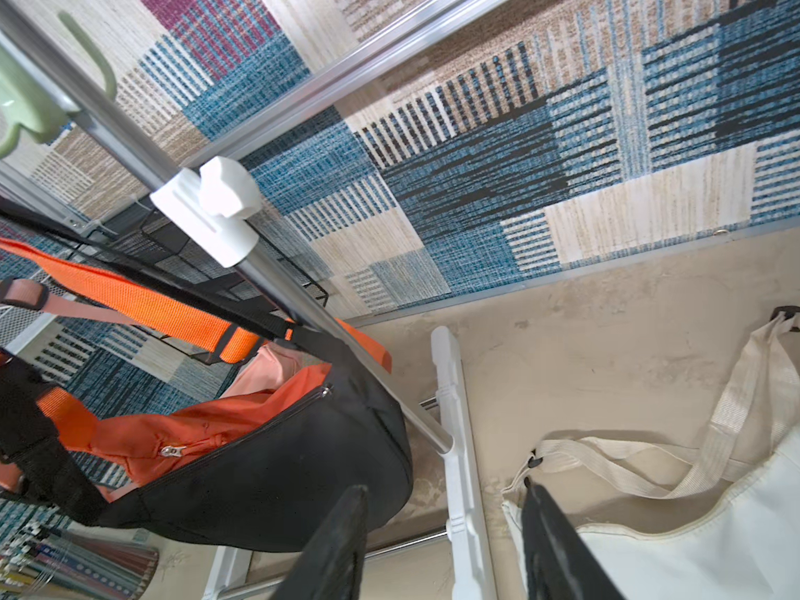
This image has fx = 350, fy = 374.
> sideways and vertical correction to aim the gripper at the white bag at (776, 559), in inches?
To face the white bag at (776, 559) head-on, the hand should translate 10.1 in to the right and 7.8 in down.
